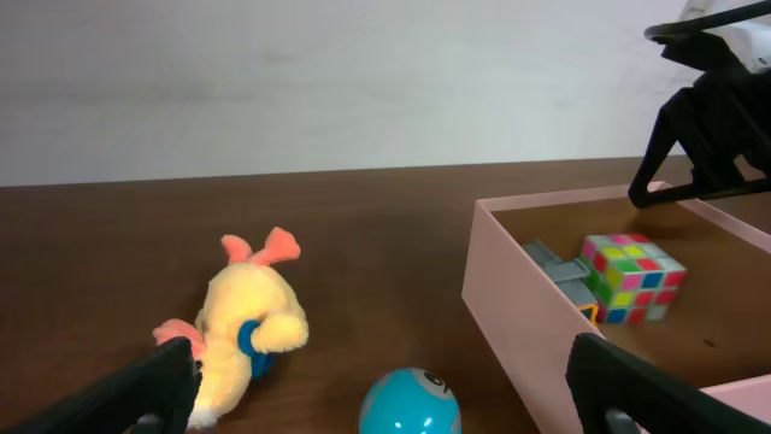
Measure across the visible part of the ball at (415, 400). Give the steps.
Physical size ≈ 5.1 cm
Opposite edges: (364, 400), (455, 400)
Size in pixels = 455 − 364 = 91 px
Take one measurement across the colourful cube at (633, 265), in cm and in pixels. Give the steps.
Physical size ≈ 7.8 cm
Opposite edges: (633, 234), (633, 322)
Size in pixels = 322 − 234 = 88 px
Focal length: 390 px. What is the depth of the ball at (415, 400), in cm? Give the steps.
Depth = focal length × physical size ÷ size in pixels = 390 × 5.1 ÷ 91 = 21.9 cm
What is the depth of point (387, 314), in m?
0.35
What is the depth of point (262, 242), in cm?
44.5
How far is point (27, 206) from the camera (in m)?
0.51
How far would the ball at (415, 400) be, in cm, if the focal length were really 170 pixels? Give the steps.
Depth = focal length × physical size ÷ size in pixels = 170 × 5.1 ÷ 91 = 9.5 cm
